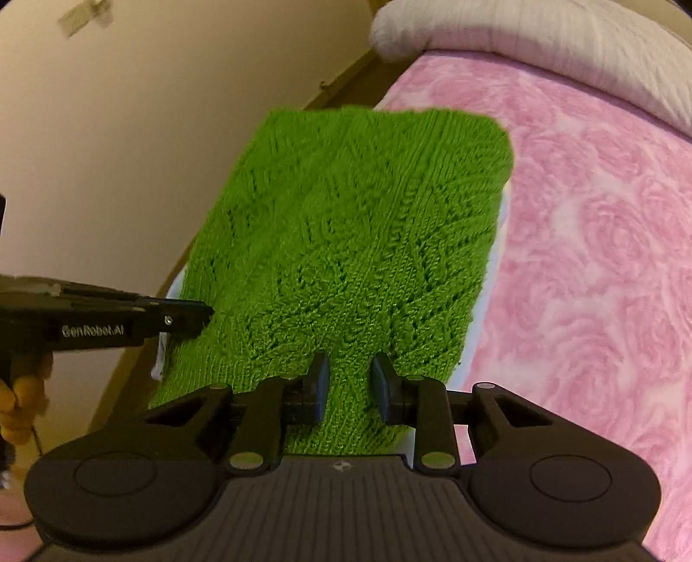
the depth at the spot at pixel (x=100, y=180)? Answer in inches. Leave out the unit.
30.0

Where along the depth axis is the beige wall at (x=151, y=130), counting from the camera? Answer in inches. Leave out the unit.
33.3

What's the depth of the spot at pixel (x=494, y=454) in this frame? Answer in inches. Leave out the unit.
2.2

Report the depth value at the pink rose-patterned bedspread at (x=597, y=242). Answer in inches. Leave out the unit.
10.5

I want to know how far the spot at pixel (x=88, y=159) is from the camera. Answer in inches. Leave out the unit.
27.4

